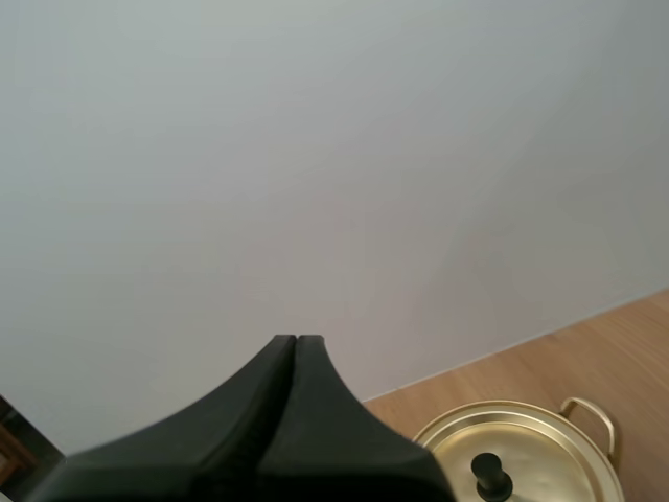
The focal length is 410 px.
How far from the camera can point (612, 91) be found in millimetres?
420

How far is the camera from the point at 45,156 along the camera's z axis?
39.5 cm

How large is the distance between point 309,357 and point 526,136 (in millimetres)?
413

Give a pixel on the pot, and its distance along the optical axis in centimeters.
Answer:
[523, 460], 32.1 centimeters

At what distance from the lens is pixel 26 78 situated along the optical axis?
36.9 centimetres

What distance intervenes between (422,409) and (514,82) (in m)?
0.39

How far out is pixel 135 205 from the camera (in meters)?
0.42

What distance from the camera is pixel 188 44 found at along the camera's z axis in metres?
0.37

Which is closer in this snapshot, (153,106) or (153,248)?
(153,106)

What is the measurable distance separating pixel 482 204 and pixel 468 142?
7.2 cm

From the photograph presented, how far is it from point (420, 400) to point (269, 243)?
0.27m

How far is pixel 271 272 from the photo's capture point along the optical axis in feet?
1.54

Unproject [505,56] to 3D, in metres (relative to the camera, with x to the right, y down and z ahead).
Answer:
(0.162, -0.191, 0.400)

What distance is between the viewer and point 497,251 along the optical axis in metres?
0.48

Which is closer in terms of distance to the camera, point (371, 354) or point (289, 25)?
point (289, 25)

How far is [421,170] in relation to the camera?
0.44 meters

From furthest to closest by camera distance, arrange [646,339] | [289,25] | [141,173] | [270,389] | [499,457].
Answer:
1. [646,339]
2. [141,173]
3. [289,25]
4. [499,457]
5. [270,389]

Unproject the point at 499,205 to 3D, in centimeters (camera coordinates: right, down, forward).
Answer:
(17.8, -5.0, 45.9)
